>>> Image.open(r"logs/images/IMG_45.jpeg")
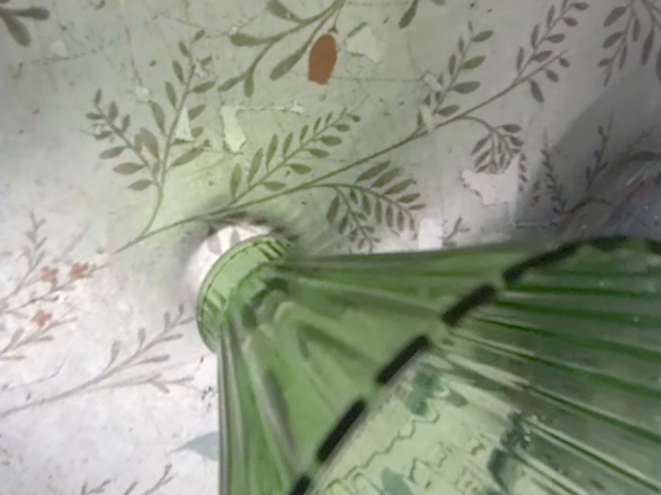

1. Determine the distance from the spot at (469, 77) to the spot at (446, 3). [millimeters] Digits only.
20
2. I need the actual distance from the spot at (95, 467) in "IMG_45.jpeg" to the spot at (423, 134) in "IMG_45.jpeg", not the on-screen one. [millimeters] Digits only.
115
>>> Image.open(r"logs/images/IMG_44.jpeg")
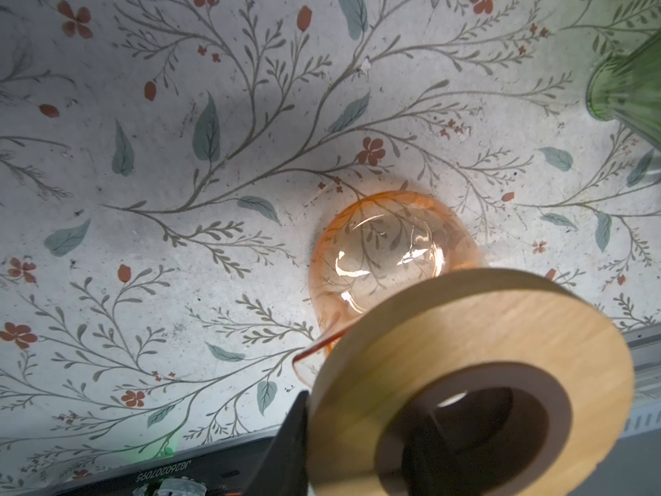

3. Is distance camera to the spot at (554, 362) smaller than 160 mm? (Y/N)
Y
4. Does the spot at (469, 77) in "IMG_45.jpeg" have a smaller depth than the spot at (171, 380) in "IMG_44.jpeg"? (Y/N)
Y
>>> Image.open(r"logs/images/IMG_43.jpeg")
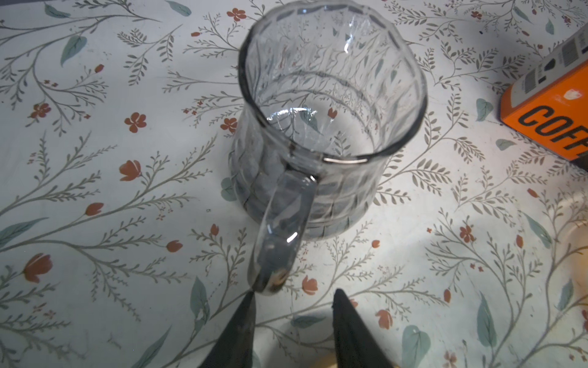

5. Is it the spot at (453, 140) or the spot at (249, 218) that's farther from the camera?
spot at (453, 140)
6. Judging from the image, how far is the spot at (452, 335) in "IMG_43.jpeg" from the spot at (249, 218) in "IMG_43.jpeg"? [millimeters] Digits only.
164
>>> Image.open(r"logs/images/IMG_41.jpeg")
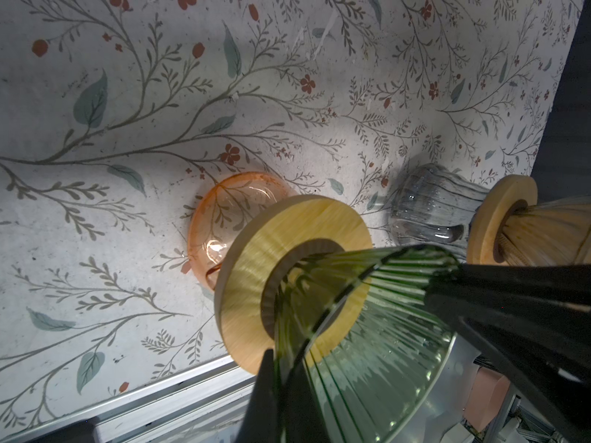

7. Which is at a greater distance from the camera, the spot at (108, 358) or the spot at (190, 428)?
spot at (190, 428)
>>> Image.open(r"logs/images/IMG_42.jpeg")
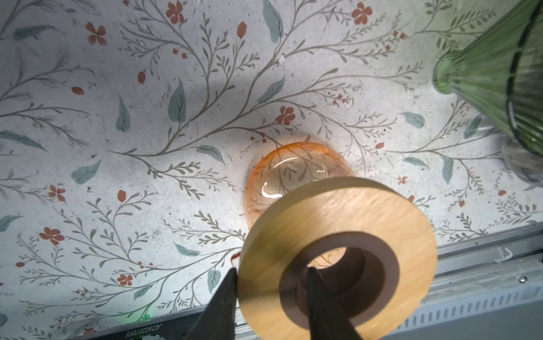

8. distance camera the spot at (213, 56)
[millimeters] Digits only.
145
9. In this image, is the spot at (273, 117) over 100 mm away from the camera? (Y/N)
Y
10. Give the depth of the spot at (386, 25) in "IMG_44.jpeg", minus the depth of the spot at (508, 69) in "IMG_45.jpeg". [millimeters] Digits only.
-41
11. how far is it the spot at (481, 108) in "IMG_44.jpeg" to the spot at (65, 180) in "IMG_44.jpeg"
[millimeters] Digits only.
231
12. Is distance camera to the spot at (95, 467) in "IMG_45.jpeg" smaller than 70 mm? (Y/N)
N
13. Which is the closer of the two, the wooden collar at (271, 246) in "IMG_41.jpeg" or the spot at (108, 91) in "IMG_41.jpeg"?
wooden collar at (271, 246) in "IMG_41.jpeg"
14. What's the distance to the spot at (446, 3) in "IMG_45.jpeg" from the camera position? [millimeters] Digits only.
162
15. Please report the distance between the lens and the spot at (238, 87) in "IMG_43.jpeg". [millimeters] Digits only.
190
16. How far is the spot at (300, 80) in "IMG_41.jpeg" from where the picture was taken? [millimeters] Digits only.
209
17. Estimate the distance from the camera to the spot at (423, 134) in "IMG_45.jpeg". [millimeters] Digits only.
174
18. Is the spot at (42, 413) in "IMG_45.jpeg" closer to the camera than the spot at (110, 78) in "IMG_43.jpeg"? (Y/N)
Y
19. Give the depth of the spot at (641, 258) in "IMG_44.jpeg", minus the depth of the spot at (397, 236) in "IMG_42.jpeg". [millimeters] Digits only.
99
